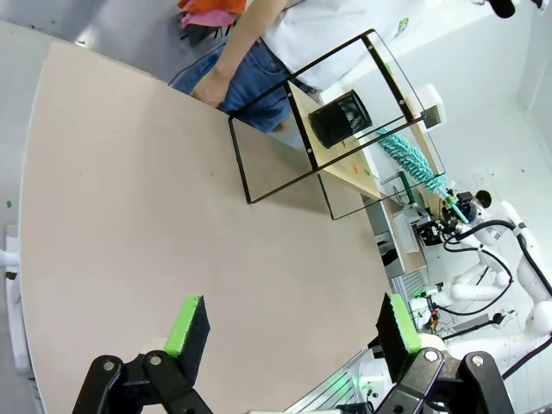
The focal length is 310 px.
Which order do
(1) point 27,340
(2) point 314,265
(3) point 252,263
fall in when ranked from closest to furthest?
1. (1) point 27,340
2. (3) point 252,263
3. (2) point 314,265

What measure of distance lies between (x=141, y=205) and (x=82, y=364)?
0.747ft

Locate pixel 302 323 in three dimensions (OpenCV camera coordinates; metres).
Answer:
(0.042, 0.211, 0.627)

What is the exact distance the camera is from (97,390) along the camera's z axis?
0.07 meters

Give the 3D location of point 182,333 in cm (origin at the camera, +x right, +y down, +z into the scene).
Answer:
(-3.8, 4.2, 10.8)

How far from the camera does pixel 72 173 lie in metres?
0.32

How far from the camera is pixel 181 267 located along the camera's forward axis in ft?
1.38

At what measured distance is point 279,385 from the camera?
0.48 m

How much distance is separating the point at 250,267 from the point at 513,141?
4423 mm

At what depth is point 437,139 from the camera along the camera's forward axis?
395.0 centimetres

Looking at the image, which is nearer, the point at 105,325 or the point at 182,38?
the point at 105,325

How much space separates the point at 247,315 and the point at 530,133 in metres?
4.62

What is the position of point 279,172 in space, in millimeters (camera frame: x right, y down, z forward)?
(-9, -130, 797)

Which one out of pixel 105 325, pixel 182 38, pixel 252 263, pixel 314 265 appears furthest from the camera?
pixel 182 38

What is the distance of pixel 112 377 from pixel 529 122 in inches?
193.57

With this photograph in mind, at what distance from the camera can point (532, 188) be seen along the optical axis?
3144 mm

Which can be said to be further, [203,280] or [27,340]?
[203,280]

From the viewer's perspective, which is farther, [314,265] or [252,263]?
[314,265]

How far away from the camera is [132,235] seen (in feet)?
1.22

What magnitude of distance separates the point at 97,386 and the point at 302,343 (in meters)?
0.56

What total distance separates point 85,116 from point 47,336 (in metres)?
0.30

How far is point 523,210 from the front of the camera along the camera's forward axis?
125.66 inches

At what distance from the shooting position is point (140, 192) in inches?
16.06
